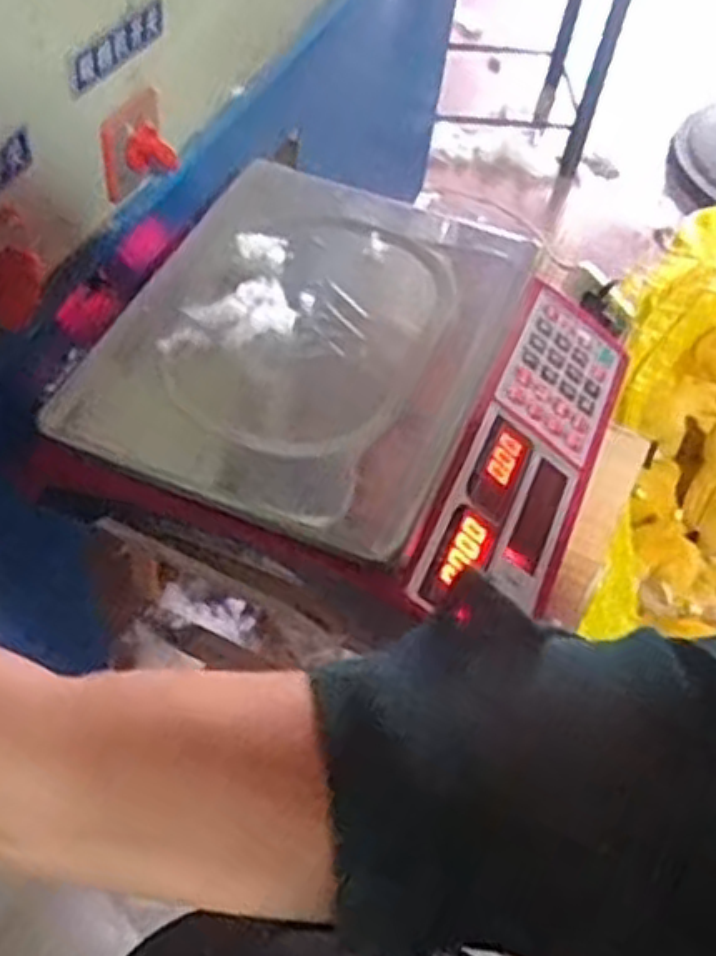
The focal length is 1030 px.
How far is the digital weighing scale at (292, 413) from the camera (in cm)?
66.3
